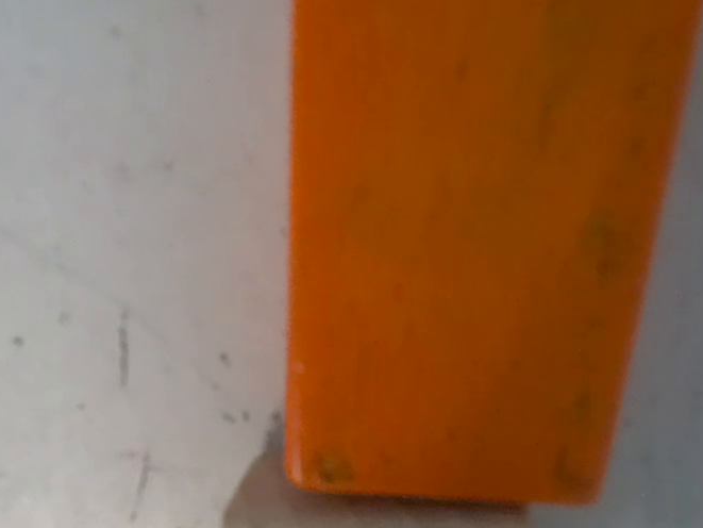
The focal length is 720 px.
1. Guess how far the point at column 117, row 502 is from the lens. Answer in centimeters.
7.9cm
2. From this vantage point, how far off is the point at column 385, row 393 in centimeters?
6.0cm
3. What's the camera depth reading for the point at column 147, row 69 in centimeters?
6.9cm
